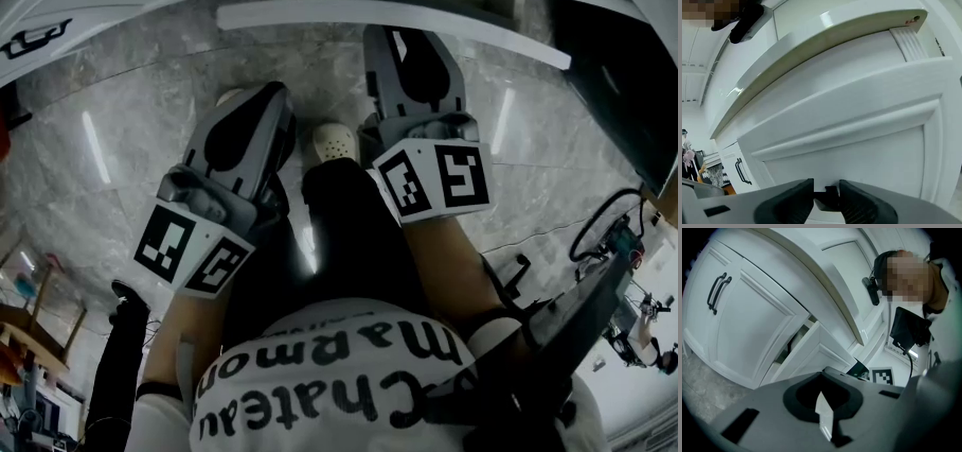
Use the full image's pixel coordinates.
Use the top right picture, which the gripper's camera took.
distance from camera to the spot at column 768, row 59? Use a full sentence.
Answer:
From the lens, the spot at column 768, row 59 is about 18 cm away.
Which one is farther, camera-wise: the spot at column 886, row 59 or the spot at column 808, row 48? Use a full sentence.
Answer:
Of the spot at column 886, row 59 and the spot at column 808, row 48, the one farther from the camera is the spot at column 808, row 48.
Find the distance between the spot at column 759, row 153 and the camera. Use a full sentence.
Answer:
Judging by eye, the spot at column 759, row 153 is 12 cm from the camera.
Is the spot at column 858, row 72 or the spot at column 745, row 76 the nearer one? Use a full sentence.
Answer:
Of the spot at column 745, row 76 and the spot at column 858, row 72, the one nearer the lens is the spot at column 858, row 72.
